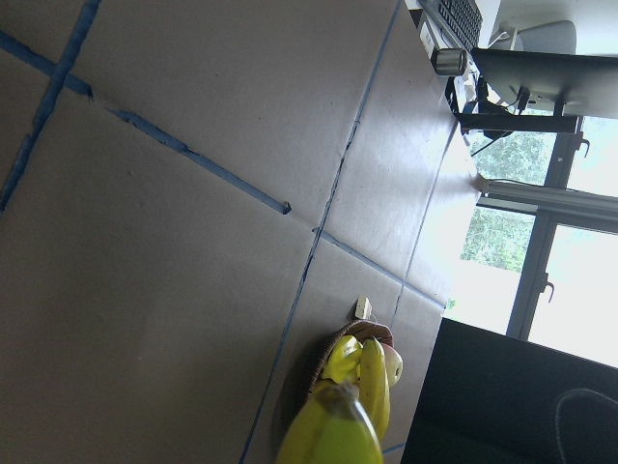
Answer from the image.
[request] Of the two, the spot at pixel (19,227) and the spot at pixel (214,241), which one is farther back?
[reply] the spot at pixel (214,241)
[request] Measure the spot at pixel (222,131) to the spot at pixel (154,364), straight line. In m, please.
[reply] 0.237 m
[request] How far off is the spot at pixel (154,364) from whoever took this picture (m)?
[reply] 0.435 m
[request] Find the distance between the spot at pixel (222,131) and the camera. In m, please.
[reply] 0.448 m
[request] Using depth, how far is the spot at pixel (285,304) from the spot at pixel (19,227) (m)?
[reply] 0.354 m
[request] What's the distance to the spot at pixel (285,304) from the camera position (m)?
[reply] 0.605 m
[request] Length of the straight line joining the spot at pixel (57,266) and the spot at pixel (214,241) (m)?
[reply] 0.161 m
